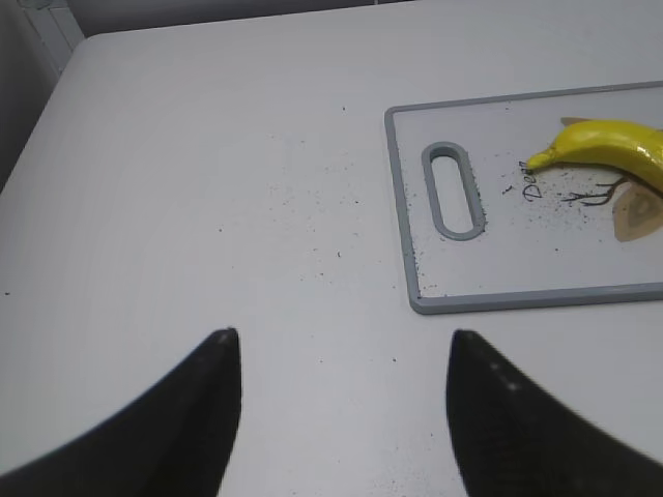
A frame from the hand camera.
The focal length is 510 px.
How far sideways must you move the gripper to be aligned with the banana at column 625, row 145? No need to be exact. right 0.23m
what's the forward distance to the banana at column 625, row 145 from the fingertips along the gripper's pointing direction
No need to be exact. 0.31m
